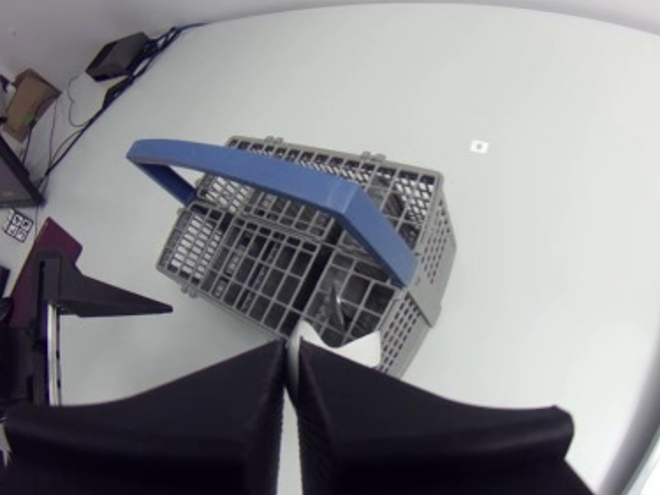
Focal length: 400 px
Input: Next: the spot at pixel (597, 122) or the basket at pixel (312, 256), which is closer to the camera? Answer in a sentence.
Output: The basket at pixel (312, 256) is the nearer one.
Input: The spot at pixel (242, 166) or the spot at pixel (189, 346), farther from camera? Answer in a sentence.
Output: The more distant is the spot at pixel (189, 346).
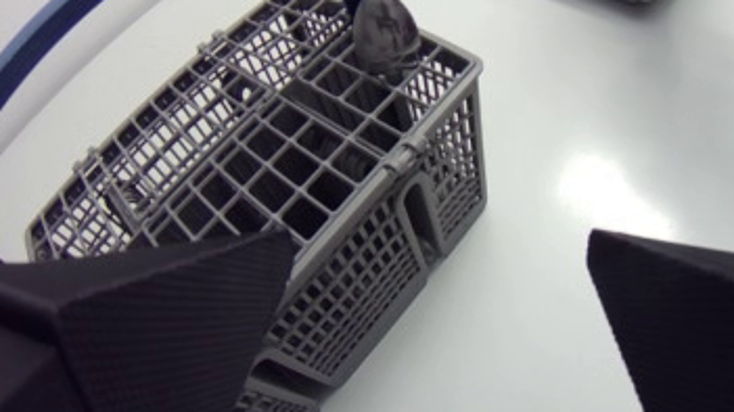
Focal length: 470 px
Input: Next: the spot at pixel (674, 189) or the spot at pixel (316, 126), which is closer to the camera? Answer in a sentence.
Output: The spot at pixel (316, 126) is the nearer one.
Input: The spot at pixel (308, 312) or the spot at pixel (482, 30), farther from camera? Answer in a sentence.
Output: The more distant is the spot at pixel (482, 30).
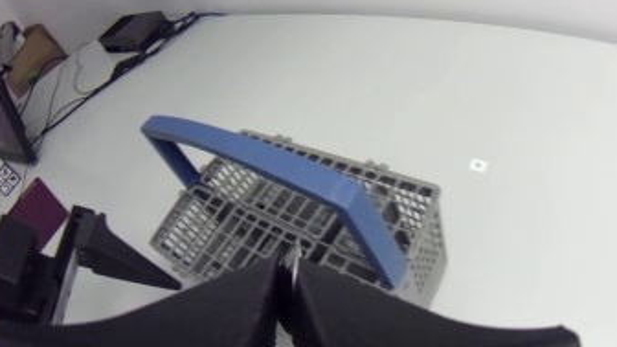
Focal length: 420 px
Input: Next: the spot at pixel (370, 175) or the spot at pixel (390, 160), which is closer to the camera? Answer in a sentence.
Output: The spot at pixel (370, 175) is the nearer one.
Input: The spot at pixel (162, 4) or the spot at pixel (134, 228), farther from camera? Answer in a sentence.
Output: The more distant is the spot at pixel (162, 4).
